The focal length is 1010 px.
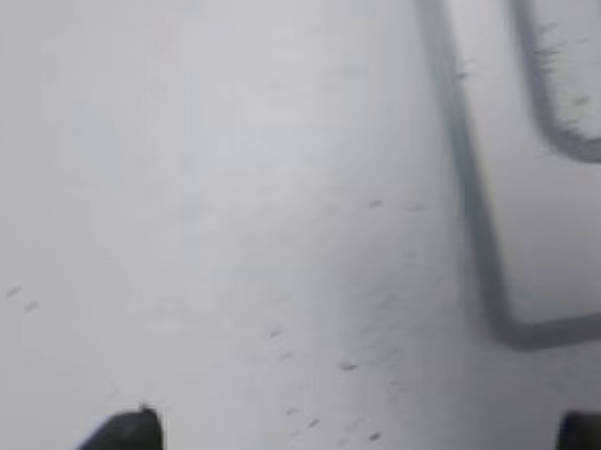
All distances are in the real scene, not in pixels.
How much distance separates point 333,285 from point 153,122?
8.2 centimetres

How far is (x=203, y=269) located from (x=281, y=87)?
0.220 feet

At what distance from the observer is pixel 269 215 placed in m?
0.341

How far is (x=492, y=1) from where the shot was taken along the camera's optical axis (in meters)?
0.323

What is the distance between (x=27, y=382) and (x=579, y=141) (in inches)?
8.01

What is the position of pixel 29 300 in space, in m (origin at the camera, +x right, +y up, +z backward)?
(-0.092, -0.026, -0.352)

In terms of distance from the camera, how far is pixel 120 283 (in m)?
0.349

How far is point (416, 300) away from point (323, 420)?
5.2 cm

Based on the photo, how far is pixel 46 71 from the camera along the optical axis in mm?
345

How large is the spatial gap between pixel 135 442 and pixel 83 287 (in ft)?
0.820

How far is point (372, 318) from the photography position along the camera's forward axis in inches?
13.42

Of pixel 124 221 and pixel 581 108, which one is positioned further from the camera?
pixel 124 221

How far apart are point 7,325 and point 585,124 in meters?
0.206

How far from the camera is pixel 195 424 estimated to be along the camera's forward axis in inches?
13.80

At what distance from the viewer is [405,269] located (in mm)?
338

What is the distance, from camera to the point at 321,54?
0.335 metres

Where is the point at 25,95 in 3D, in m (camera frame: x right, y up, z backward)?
(-0.092, 0.044, -0.346)

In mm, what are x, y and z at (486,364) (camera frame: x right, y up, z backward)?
(62, -47, -338)

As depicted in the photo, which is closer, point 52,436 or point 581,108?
point 581,108

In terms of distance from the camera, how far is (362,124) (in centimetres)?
33.6

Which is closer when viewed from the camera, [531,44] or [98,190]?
[531,44]
